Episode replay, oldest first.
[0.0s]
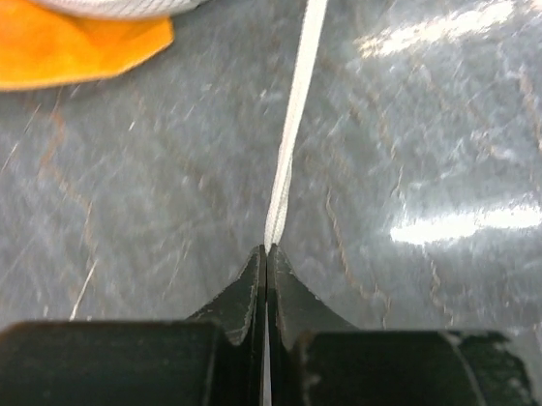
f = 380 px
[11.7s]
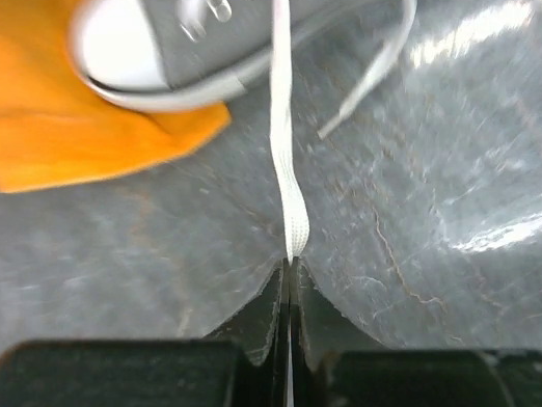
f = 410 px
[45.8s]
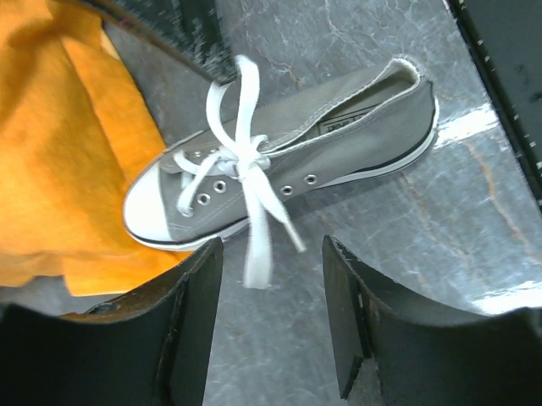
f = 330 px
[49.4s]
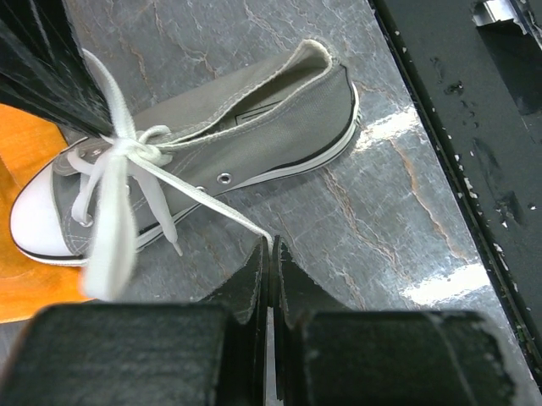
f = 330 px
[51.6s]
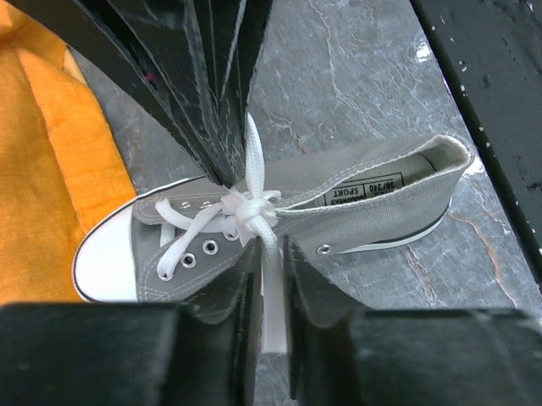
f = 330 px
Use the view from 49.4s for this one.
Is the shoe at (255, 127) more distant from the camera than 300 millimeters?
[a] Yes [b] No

b

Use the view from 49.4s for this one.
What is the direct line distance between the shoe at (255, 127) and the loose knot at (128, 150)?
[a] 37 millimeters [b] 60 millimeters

b

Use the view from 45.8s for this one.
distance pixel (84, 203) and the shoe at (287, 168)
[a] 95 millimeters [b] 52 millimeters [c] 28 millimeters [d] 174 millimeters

d

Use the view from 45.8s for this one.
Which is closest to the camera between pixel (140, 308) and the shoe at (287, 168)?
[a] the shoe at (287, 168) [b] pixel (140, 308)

b

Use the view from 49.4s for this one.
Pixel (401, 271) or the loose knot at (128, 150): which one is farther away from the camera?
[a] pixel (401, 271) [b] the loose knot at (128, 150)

a

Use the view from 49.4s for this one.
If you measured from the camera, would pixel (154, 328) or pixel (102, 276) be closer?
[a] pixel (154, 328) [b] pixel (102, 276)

a

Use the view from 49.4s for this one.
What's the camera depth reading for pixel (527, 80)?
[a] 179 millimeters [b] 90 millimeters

a

